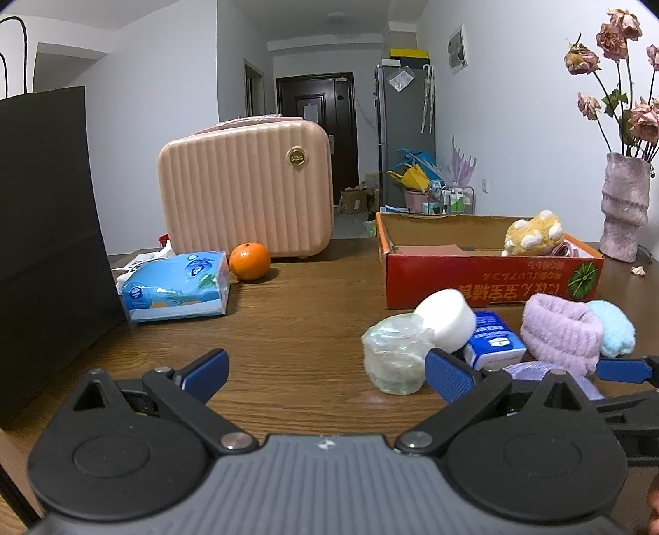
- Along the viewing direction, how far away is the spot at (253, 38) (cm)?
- 293.3 centimetres.
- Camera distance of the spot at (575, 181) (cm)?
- 84.3 centimetres.
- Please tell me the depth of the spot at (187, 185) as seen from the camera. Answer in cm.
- 47.1 centimetres.
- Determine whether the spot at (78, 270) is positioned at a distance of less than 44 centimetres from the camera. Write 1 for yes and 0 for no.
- 1
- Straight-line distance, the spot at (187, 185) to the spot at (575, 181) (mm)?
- 1246 millimetres.
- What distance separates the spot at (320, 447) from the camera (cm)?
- 5.7 centimetres.
